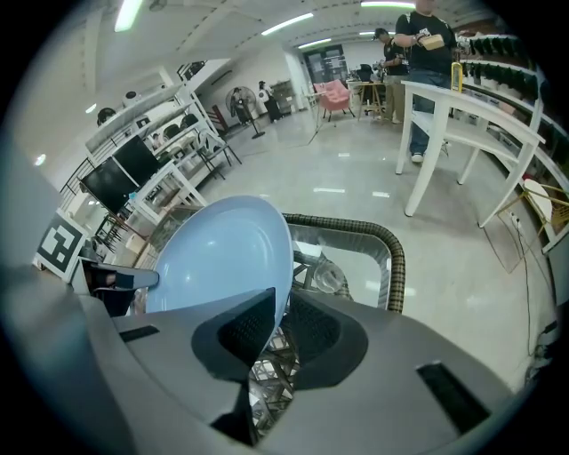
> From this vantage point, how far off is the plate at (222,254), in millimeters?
162 millimeters.
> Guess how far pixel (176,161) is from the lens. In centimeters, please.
175 centimeters.
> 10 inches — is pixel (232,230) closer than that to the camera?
Yes.
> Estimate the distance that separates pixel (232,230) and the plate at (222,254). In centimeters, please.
3 centimeters.
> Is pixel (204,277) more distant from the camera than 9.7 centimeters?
Yes.
